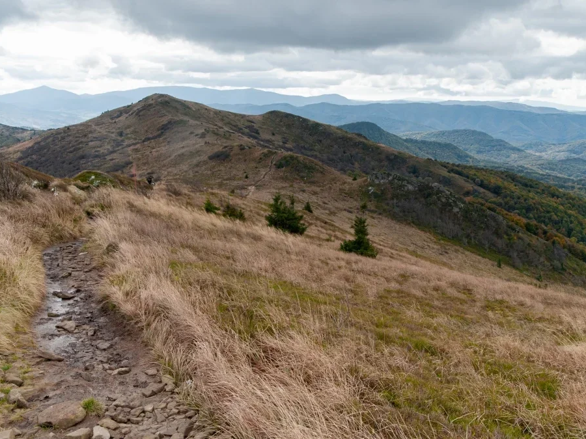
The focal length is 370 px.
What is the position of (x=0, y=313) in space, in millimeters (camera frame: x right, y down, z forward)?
(-4308, 1392, 5272)

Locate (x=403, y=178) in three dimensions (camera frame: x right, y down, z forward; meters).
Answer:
(21.65, -8.08, 72.70)

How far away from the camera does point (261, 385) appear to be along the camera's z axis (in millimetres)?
3886

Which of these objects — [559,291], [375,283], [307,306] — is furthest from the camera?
[559,291]

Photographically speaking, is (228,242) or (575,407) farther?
(228,242)

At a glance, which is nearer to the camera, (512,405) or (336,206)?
(512,405)

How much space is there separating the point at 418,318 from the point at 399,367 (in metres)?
3.44

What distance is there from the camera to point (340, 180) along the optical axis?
2838 inches

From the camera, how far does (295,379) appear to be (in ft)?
13.0

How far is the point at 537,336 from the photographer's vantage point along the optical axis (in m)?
7.89

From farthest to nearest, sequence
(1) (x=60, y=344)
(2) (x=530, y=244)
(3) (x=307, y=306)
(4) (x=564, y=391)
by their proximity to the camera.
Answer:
(2) (x=530, y=244), (3) (x=307, y=306), (1) (x=60, y=344), (4) (x=564, y=391)

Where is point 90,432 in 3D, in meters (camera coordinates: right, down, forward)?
(-1.95, 2.04, 3.46)

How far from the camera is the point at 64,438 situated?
132 inches

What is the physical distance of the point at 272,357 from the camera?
4576mm

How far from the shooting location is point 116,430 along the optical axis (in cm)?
358

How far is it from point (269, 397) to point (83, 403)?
1982 mm

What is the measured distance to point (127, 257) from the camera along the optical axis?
25.9 ft

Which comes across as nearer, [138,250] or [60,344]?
[60,344]

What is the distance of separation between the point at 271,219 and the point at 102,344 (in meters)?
18.0

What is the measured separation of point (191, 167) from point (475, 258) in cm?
5555

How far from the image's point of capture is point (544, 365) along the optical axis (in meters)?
5.55

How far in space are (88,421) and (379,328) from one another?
459 cm

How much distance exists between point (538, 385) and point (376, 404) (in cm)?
246
